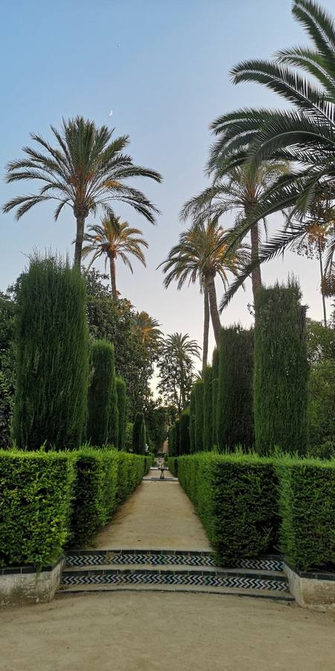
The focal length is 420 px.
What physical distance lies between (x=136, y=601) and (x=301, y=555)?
75.5 inches

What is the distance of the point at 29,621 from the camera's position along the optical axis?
3883mm

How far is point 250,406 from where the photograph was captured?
9711 mm

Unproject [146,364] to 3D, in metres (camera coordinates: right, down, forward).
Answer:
(-1.14, 1.57, 22.25)

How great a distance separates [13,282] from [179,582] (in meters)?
10.3

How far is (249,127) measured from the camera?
1010 centimetres

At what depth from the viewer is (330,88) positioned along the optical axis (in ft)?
29.1

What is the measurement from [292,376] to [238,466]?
84.7 inches

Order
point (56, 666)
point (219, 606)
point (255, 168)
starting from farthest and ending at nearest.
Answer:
point (255, 168) → point (219, 606) → point (56, 666)

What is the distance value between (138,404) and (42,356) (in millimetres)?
17352

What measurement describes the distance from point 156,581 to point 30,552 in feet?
5.45

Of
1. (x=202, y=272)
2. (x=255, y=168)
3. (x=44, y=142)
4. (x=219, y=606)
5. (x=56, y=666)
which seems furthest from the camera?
(x=202, y=272)

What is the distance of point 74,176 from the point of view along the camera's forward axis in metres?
13.7

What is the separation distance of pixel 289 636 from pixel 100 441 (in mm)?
7334

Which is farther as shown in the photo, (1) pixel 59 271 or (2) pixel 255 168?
(2) pixel 255 168

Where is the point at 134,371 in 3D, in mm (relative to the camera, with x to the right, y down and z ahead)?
(-1695, 1848, 21266)

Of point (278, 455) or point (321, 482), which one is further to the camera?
point (278, 455)

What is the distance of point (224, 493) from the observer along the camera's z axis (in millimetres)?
5473

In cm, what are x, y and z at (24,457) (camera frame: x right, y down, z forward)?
(-160, 136, 465)

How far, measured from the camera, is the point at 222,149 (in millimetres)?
11078

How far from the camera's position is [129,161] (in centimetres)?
1463

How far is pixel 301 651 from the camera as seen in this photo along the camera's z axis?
133 inches

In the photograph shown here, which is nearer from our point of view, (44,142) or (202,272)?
(44,142)
